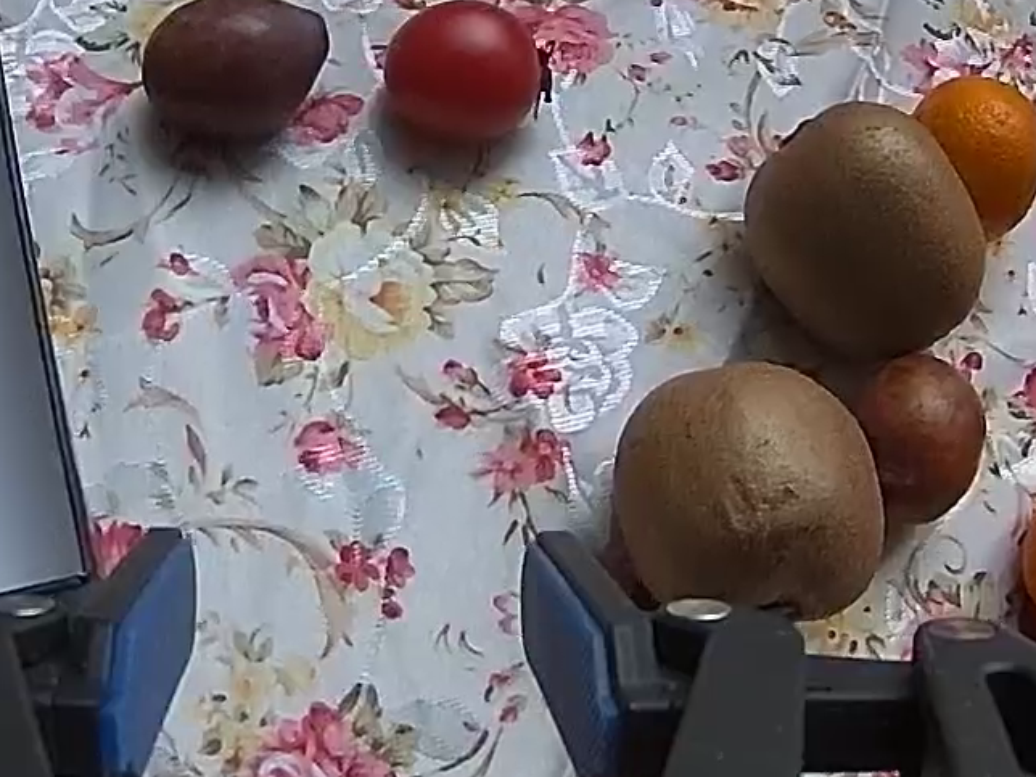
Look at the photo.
Does the red tomato @ column 465, row 73 measure less than 1 in in width? (yes/no)
Answer: no
To end up at the dark plum, should the red tomato @ column 465, row 73 be nudged left or right?
Answer: left
